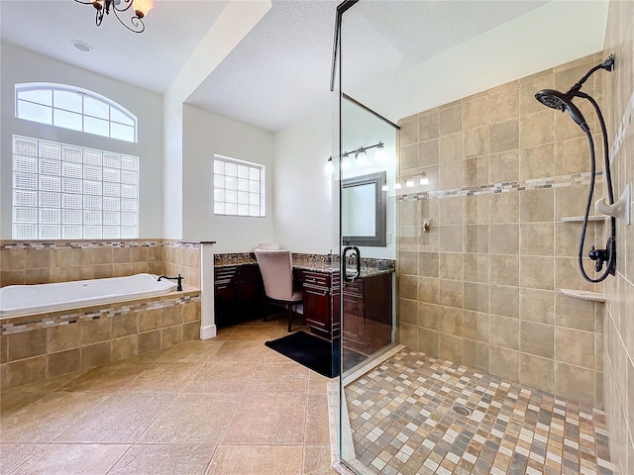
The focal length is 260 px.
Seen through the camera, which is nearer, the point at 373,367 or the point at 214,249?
the point at 373,367

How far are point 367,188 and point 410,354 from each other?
162cm

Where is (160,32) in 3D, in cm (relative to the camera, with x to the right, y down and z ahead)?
(-155, -204, 256)

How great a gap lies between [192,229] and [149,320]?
47.3 inches

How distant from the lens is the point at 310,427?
153 cm

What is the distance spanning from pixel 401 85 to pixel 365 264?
1.79 m

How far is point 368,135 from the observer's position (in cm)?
256

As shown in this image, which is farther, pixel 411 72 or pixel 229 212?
pixel 229 212

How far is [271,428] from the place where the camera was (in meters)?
1.52

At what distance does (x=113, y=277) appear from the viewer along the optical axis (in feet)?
10.8

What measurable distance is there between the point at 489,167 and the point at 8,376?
3.92 meters

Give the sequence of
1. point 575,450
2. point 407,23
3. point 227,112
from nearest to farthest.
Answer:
point 575,450, point 407,23, point 227,112

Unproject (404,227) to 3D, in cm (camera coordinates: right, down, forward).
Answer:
(86, -10, 253)

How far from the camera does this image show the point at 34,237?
112 inches

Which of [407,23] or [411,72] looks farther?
[411,72]

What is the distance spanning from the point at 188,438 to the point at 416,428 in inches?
50.6

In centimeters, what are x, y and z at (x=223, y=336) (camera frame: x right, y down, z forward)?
(-106, 113, 294)

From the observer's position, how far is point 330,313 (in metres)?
2.71

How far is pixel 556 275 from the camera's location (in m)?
1.76

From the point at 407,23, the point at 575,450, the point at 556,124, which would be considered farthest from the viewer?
the point at 407,23

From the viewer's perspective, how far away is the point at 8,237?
106 inches

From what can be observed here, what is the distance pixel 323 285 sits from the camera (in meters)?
2.80

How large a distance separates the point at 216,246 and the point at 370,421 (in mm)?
2757
